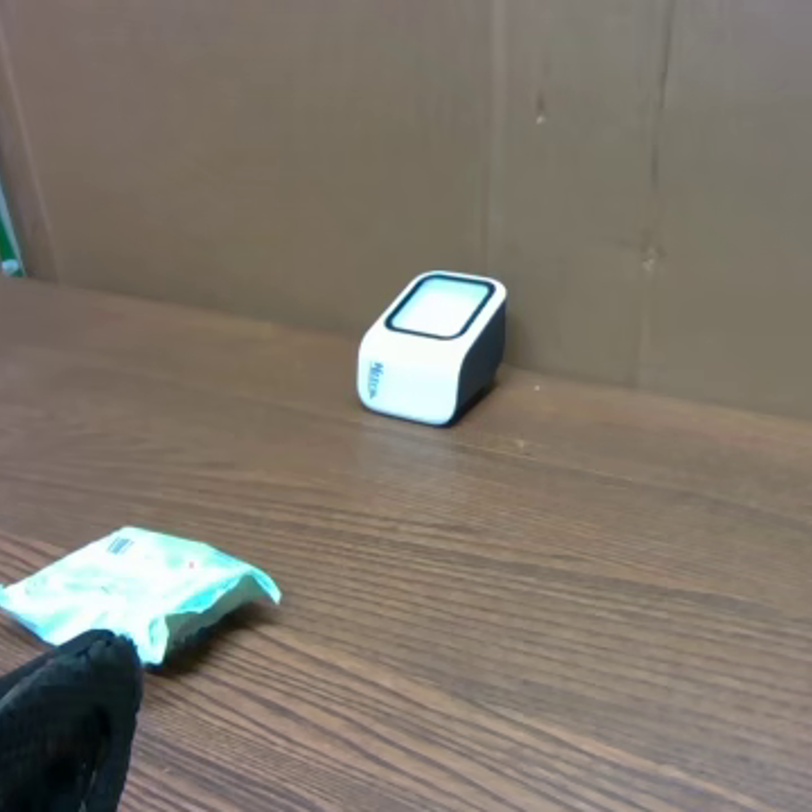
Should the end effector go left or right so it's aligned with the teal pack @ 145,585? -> Left.
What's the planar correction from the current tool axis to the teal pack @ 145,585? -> 0.177 m to the left, then 0.150 m down.
